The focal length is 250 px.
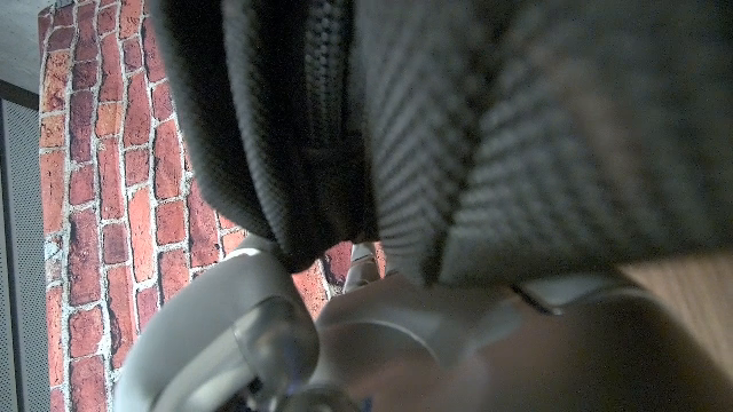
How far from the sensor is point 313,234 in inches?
2.96

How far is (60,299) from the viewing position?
538 millimetres

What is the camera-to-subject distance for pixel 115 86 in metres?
0.65

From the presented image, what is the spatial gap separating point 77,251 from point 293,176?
0.79m

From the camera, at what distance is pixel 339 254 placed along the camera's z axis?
49.6cm

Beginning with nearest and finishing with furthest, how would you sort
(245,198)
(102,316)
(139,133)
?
(245,198)
(102,316)
(139,133)

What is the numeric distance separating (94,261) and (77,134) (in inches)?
11.68

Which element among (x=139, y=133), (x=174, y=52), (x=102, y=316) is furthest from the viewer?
(x=139, y=133)

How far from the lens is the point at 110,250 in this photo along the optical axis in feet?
1.83

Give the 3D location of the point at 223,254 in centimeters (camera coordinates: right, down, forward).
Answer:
(-28.5, 8.1, 53.0)

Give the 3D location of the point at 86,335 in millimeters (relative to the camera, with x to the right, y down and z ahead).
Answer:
(-567, 234, 527)

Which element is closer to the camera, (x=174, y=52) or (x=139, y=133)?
(x=174, y=52)

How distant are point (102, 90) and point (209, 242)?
1.598ft

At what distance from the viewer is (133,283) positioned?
0.54 metres

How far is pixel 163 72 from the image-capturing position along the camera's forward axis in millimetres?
620

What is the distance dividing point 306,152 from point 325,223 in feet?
0.08

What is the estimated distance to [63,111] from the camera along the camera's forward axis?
632mm

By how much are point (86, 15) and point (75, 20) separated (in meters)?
0.04

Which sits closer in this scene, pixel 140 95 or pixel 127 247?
pixel 127 247

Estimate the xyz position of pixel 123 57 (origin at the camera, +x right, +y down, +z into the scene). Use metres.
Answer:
(-0.614, -0.367, 0.658)

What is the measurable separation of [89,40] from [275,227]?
1029 mm

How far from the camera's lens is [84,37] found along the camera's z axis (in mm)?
690

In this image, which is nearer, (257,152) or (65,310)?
(257,152)
